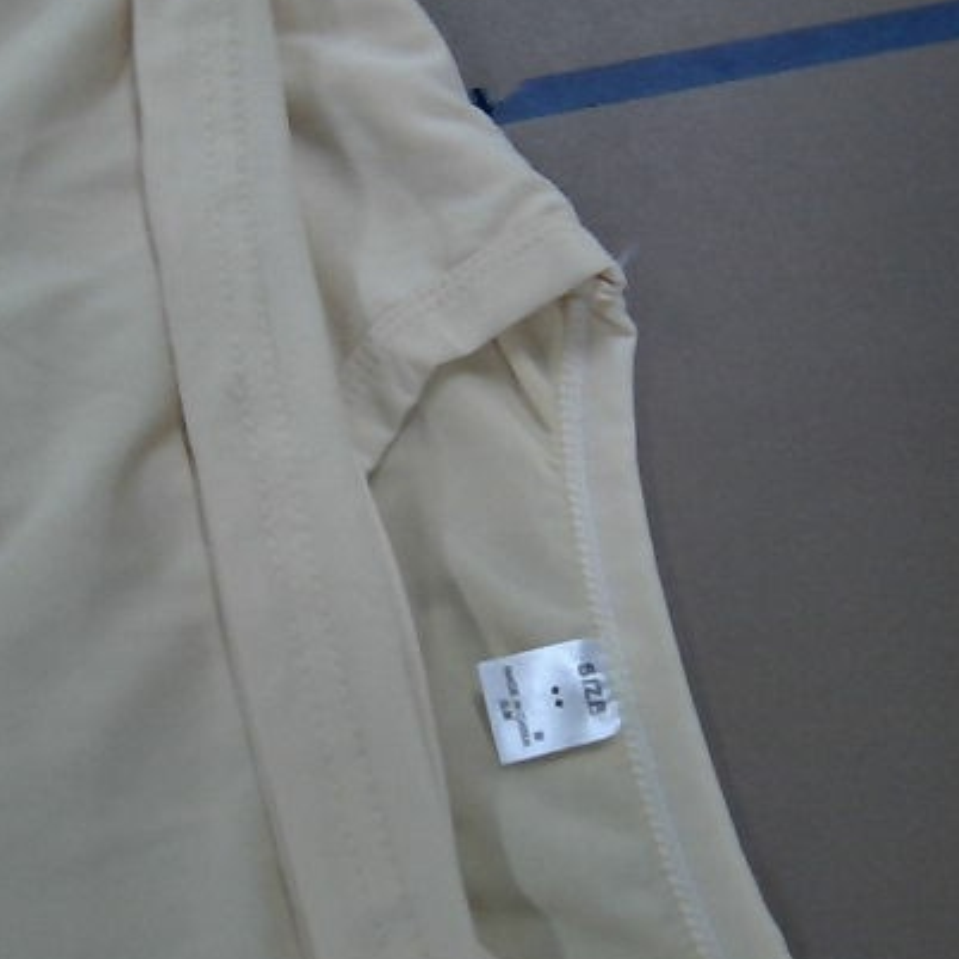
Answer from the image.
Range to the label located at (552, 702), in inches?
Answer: The label located at (552, 702) has a depth from the camera of 8.7 in.
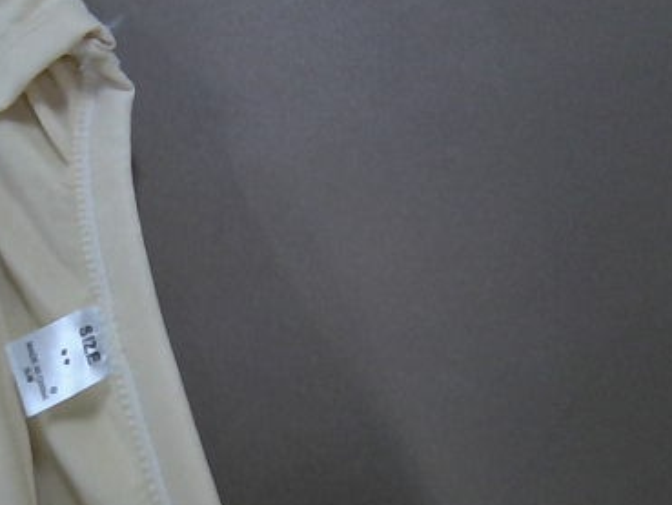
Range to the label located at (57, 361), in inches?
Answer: The label located at (57, 361) has a depth from the camera of 8.3 in.
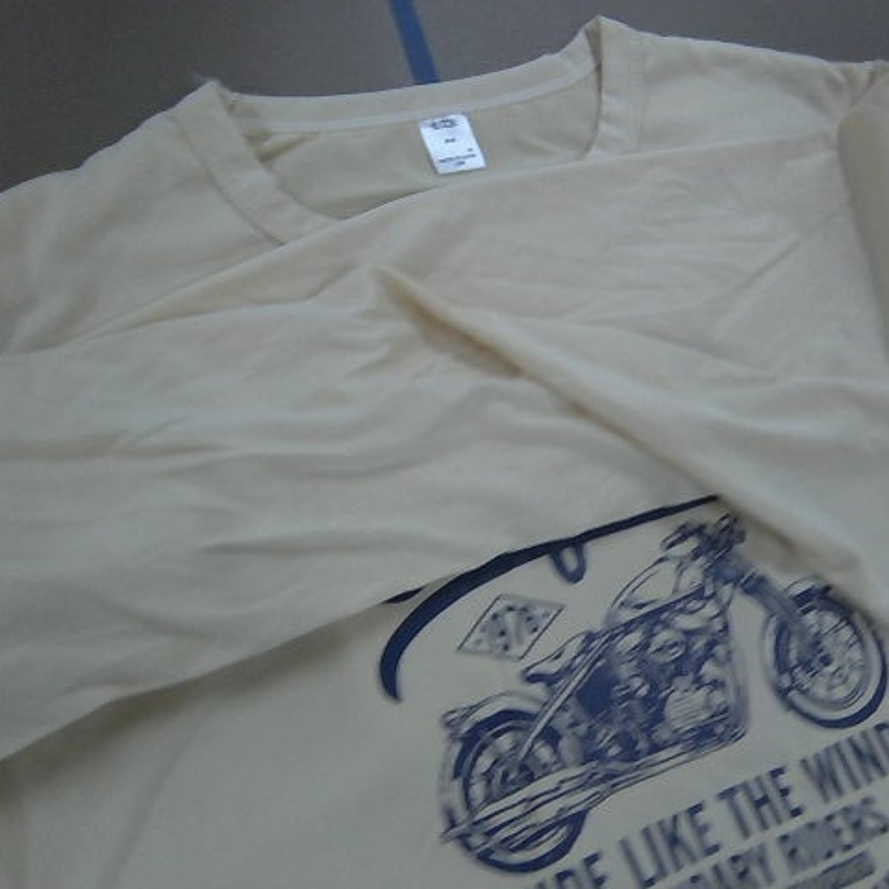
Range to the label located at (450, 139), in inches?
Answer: The label located at (450, 139) has a depth from the camera of 14.3 in.
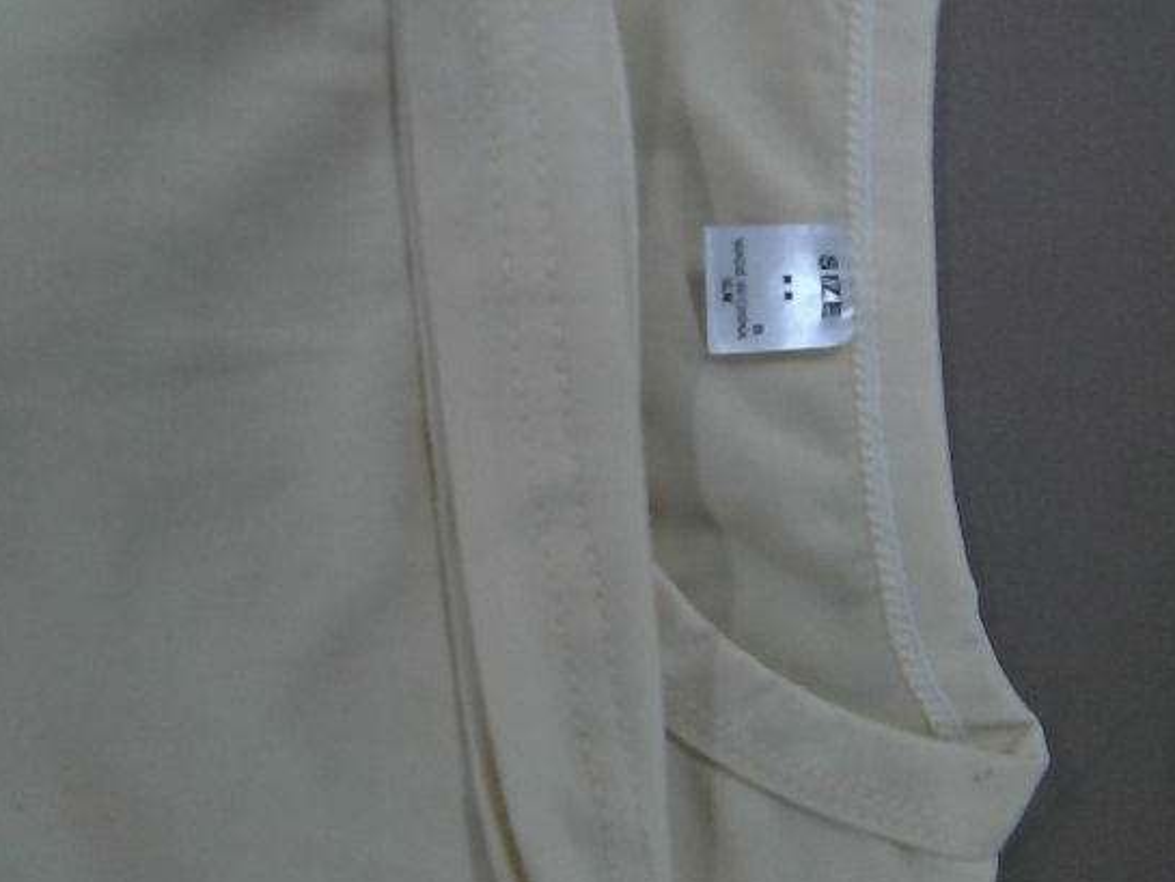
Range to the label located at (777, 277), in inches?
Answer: The label located at (777, 277) has a depth from the camera of 6.5 in.
